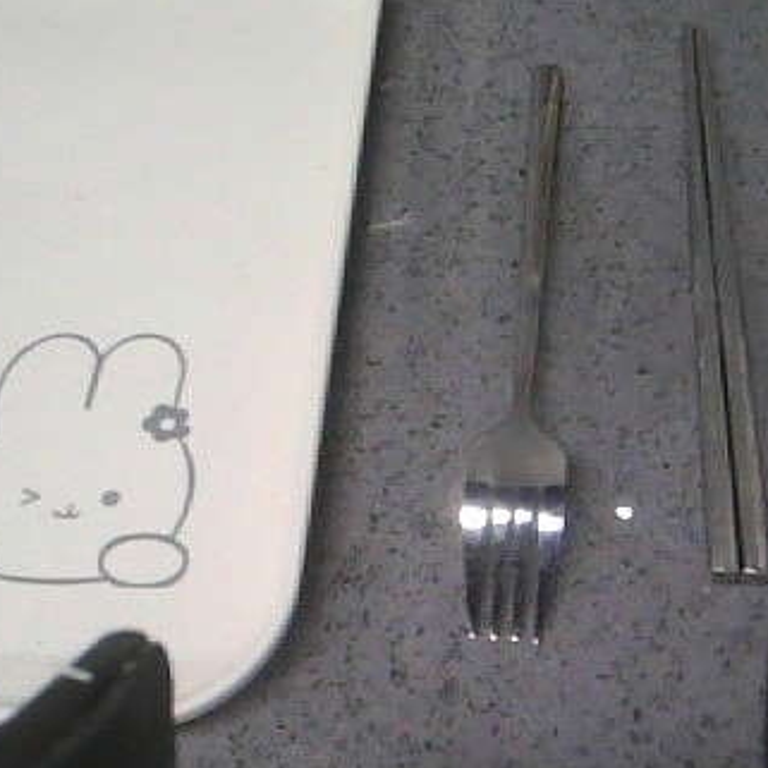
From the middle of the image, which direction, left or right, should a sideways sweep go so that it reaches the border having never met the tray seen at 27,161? right
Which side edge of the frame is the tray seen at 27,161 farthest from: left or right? right
